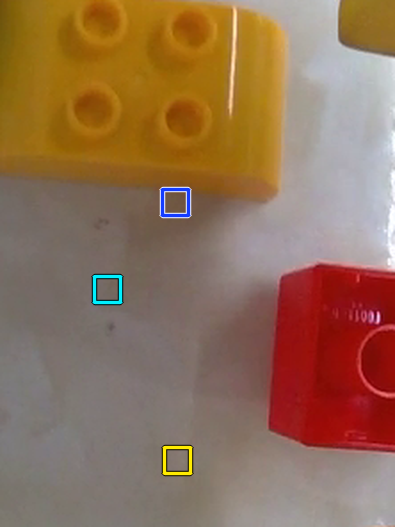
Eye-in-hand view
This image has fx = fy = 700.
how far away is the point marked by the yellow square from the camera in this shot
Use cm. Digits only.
13.9
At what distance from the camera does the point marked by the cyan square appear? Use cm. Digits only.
14.0
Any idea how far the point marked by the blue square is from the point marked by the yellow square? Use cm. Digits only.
5.2
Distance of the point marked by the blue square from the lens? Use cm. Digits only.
14.5
